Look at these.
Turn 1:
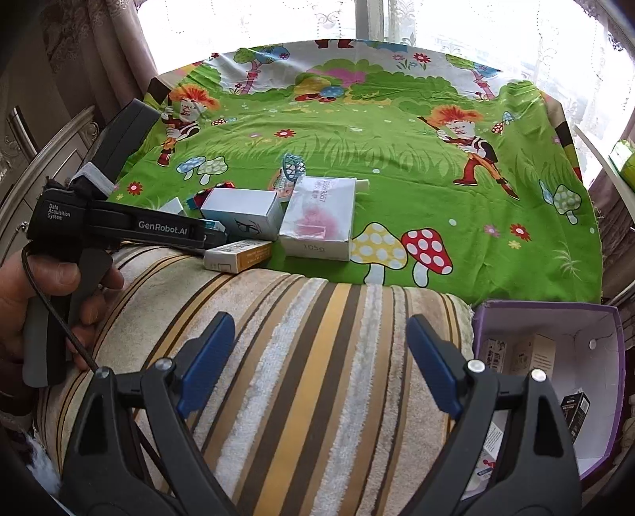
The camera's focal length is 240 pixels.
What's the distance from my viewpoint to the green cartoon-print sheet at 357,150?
34.5 centimeters
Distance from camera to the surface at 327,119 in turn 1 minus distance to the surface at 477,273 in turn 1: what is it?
20.4 centimeters
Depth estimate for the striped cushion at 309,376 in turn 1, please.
10.6 centimeters
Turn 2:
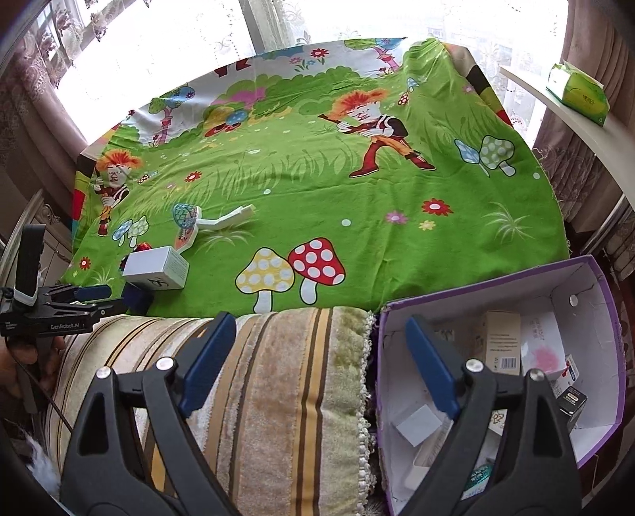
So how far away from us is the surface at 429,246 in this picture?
22.2 centimeters
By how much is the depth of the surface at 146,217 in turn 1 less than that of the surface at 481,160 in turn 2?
14.7 centimeters
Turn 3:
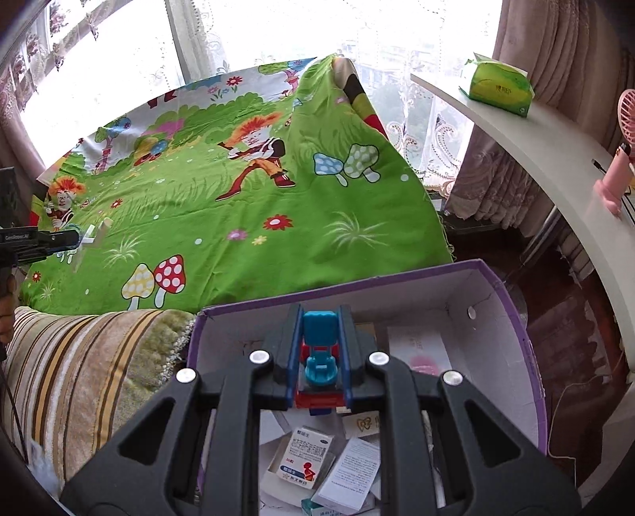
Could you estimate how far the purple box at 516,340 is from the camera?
17.0 centimeters
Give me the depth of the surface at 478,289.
23.3 centimeters
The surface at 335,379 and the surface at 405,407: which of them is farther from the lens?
the surface at 335,379
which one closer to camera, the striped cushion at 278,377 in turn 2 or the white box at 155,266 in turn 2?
the striped cushion
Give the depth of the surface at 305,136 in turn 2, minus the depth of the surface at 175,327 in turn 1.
26.7 centimeters
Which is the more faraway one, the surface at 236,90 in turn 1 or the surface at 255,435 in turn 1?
the surface at 236,90 in turn 1
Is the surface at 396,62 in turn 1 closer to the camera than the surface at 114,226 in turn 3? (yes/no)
no
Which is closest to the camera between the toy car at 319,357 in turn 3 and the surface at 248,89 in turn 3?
the toy car at 319,357 in turn 3
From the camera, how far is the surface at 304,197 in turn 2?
29.9 centimeters
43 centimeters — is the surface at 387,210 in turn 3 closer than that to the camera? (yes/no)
yes
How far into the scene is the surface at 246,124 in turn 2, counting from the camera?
47.8 centimeters
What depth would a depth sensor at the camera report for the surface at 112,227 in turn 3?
33.0 centimeters
